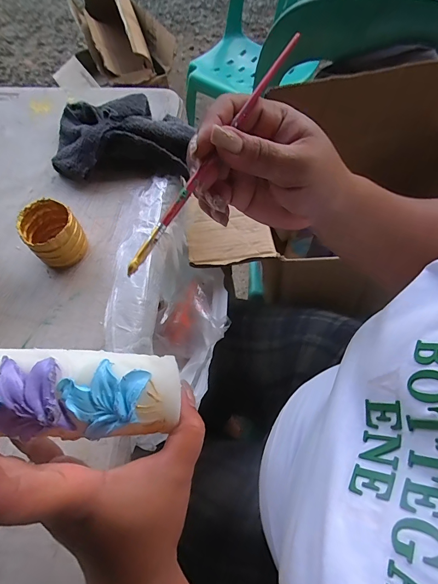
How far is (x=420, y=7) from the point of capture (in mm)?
572

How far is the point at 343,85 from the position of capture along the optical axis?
54.1cm

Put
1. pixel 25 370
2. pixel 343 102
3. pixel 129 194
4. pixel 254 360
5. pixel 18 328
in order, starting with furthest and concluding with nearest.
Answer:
pixel 343 102 > pixel 254 360 > pixel 129 194 > pixel 18 328 > pixel 25 370

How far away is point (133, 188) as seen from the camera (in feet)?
1.421

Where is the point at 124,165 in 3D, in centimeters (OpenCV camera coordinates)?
(-12.0, -16.0, 43.6)

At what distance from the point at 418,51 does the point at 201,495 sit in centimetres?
78.3

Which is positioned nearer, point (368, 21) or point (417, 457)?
point (417, 457)

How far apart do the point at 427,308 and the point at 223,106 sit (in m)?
0.185

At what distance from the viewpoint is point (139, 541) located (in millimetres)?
174

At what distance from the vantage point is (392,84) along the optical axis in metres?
0.550

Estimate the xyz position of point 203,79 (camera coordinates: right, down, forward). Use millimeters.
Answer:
(-49, -693, 1120)

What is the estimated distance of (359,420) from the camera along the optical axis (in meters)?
0.219

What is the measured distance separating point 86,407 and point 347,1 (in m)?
0.739

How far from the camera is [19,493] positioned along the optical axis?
0.142 meters

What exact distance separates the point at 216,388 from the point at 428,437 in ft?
1.067

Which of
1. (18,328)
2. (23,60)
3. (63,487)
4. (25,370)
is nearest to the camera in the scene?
(63,487)

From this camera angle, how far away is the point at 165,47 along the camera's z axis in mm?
1661

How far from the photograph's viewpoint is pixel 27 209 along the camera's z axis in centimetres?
35.5

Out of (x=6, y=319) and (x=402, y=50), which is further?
(x=402, y=50)

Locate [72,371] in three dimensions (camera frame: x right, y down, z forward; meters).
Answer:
(-0.081, 0.044, 0.187)

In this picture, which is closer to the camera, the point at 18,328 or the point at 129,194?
the point at 18,328

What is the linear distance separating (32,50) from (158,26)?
38.32 inches

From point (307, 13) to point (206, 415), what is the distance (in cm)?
70.8
